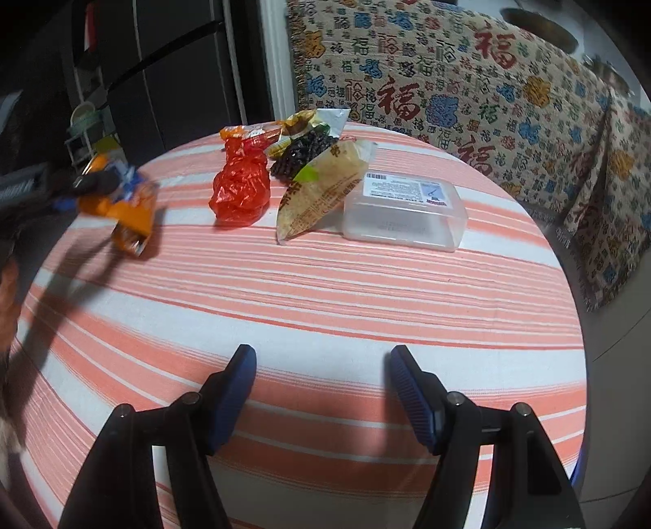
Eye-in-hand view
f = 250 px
Say the depth of the point at <368, 424>. Tell me briefly. The point at <368, 424> appears at a camera distance of 104 mm.
Say the depth of the point at <328, 416>. Tell me briefly. The point at <328, 416> appears at a camera distance of 108 mm.
Say the depth of the point at <323, 482>. Tell me briefly. The point at <323, 482> appears at a camera distance of 87 mm.
Say the depth of the point at <363, 112>. Tell me briefly. The point at <363, 112> appears at a camera distance of 578 mm.
Say the depth of the point at <168, 327>. Tell me briefly. The point at <168, 327> appears at a camera distance of 142 mm.
Say the depth of the point at <267, 75>. Tell me briefly. The point at <267, 75> appears at a camera distance of 507 mm.
